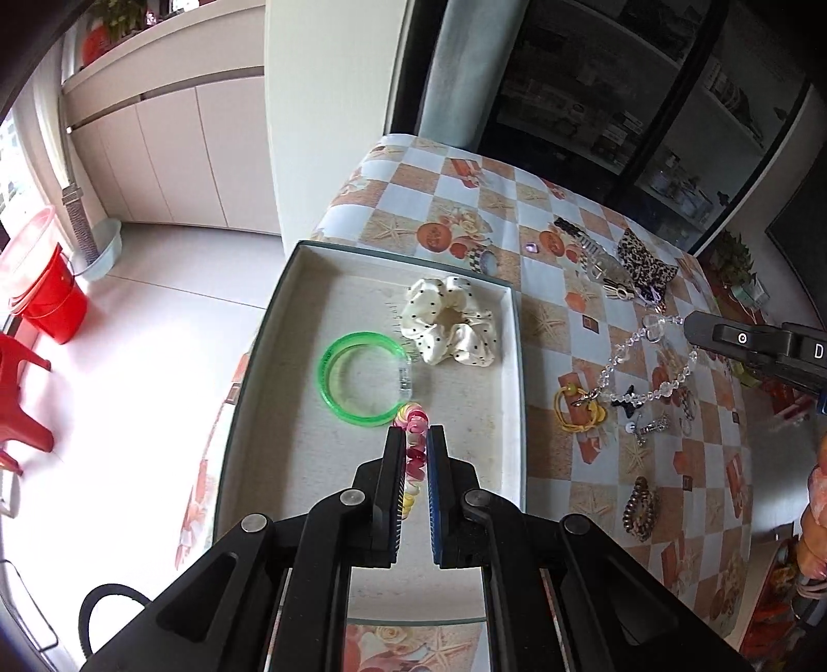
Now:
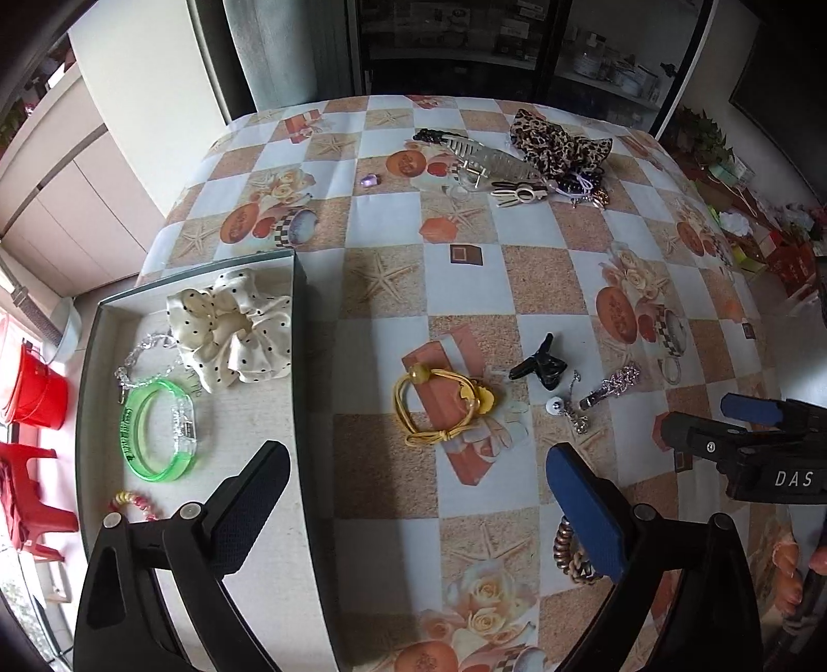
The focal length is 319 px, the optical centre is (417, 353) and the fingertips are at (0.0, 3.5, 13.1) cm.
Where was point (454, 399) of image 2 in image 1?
[584, 410]
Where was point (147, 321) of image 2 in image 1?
[346, 280]
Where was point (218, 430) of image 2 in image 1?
[433, 393]
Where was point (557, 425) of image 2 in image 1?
[629, 440]
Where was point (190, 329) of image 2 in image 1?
[431, 309]
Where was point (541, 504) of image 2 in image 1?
[619, 484]
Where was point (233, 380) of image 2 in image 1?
[446, 358]
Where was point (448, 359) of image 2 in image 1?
[581, 385]
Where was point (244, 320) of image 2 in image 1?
[458, 317]
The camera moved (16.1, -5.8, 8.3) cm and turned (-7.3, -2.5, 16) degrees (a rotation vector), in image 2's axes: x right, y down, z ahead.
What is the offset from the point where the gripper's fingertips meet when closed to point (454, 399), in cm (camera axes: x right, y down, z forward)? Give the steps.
Match in image 1: (584, 410)
Lens distortion: too large to triangulate
Estimated depth: about 20.0 cm
Right of the camera = (x - centre x) * depth / focal length = (454 - 417) * 20.0 / 319 = 2.3 cm
Down from the camera = (y - centre y) * depth / focal length = (399 - 353) * 20.0 / 319 = 2.9 cm
From the fingertips = (right, down, depth) - fingertips = (2.3, 2.9, 20.0) - (0.0, 3.5, 13.1) = (2.3, -0.6, 6.9) cm
Would the fingertips close on that exact spot? no
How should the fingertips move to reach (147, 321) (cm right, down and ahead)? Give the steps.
Match in image 1: (346, 280)
Lens distortion: too large to triangulate
Estimated depth: about 20.7 cm
Right of the camera: about -23.9 cm
Down from the camera: about -2.8 cm
From the fingertips = (right, down, depth) - fingertips = (-23.9, -2.8, 20.7) - (0.0, 3.5, 13.1) = (-23.9, -6.3, 7.6) cm
Would the fingertips close on that exact spot? no
